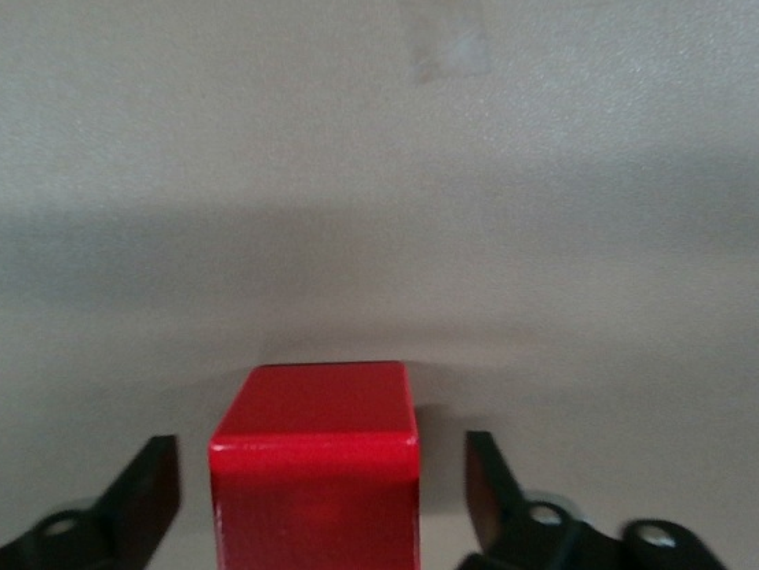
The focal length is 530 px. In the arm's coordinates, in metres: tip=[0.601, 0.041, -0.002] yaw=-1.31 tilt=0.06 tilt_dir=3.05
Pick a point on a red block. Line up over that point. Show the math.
Red block: at (315, 461)
Going straight down, the gripper lands at: (324, 447)
Error right in the image ≈ 0.002 m
Error up in the image ≈ 0.019 m, after correcting for the viewing angle (in raw pixels, the point is below the landing spot)
Image right, in the arm's axes = (cos(yaw), sin(yaw)) = (cos(-1.31), sin(-1.31)) = (0.258, -0.966)
Image up, in the arm's axes = (-sin(yaw), cos(yaw)) = (0.966, 0.258)
Move = error right * image right + error up * image up = 0.002 * (0.258, -0.966) + 0.019 * (0.966, 0.258) = (0.019, 0.003) m
Target = tip + move = (0.601, 0.041) + (0.019, 0.003) = (0.620, 0.044) m
Distance to move = sqrt(0.019^2 + 0.003^2) = 0.019 m
Already lined up (within 0.02 m)? 0.019 < 0.02, so yes
